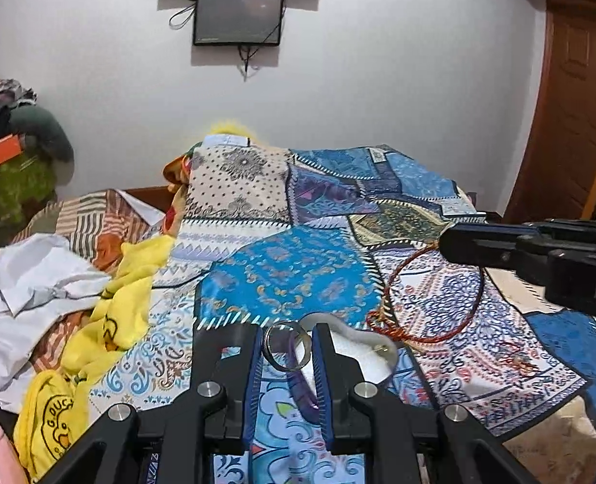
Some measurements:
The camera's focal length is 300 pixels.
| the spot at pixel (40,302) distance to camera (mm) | 416 |
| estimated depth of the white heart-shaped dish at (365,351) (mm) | 260 |
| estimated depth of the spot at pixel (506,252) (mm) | 117 |
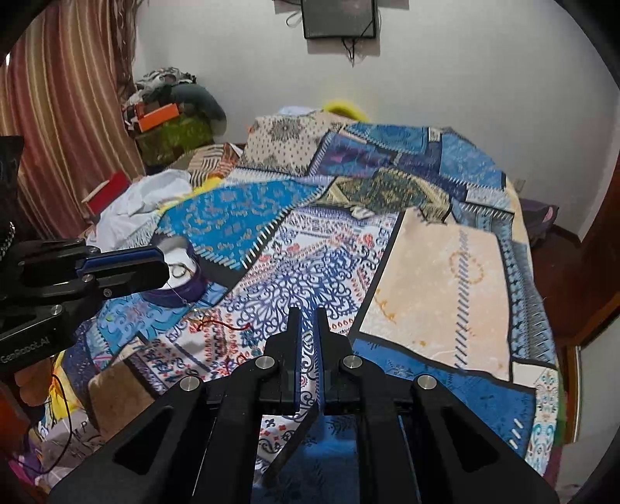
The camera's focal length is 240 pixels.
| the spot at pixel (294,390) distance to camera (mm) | 70 |
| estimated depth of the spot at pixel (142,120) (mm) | 1095 |
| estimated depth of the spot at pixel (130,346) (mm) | 217 |
